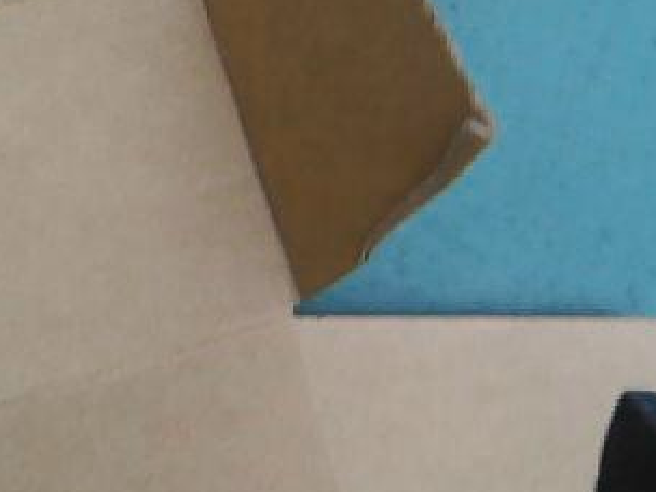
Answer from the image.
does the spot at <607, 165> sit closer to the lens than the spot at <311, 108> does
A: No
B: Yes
A
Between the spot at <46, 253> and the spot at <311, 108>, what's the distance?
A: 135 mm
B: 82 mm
B
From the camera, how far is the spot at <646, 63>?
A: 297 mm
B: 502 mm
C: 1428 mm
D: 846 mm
A
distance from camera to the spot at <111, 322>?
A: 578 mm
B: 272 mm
B
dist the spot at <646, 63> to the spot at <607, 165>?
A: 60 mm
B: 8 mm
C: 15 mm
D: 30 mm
D
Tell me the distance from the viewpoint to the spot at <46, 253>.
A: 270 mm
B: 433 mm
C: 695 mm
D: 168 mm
A
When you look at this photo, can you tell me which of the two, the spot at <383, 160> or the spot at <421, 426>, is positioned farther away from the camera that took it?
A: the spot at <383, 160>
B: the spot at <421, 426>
B
